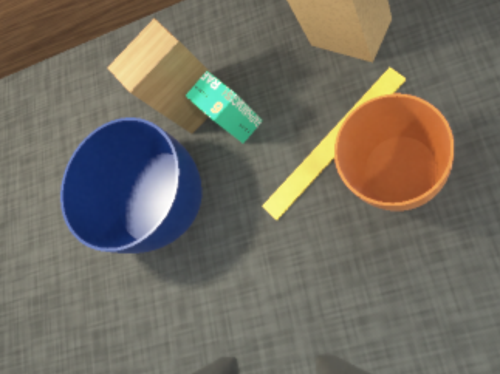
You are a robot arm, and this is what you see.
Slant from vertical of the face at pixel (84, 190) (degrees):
5 degrees
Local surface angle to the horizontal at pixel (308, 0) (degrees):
90 degrees
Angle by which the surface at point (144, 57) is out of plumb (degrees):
90 degrees
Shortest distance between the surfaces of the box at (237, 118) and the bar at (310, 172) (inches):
3 in
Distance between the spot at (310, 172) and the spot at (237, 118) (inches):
4 in
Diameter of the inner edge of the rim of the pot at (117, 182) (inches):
5 in
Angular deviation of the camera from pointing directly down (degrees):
25 degrees
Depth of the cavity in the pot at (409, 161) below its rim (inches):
3 in
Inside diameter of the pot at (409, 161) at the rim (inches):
4 in
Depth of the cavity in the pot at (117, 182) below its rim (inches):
3 in
